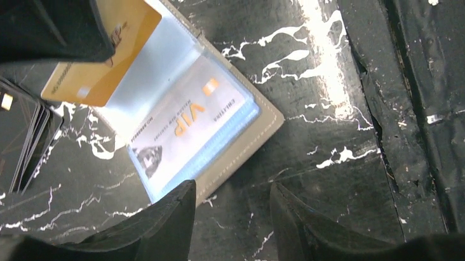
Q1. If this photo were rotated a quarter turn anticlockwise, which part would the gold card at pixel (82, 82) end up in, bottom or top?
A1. bottom

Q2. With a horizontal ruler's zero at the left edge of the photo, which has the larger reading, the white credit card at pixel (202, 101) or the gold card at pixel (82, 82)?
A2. the white credit card

